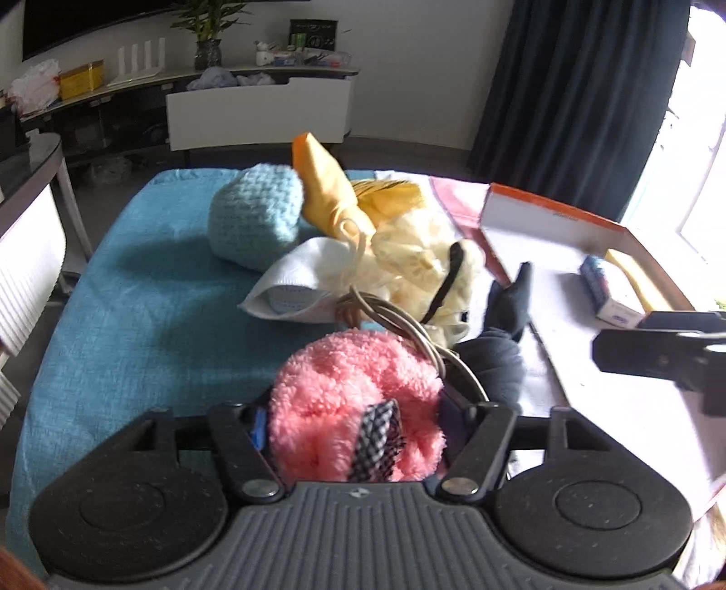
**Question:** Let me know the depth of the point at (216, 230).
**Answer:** 21.4 cm

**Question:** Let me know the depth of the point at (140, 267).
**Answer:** 22.7 cm

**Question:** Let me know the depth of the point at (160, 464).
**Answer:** 6.0 cm

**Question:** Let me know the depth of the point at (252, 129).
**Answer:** 94.0 cm

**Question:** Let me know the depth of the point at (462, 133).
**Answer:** 150.1 cm

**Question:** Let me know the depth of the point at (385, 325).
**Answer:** 14.6 cm

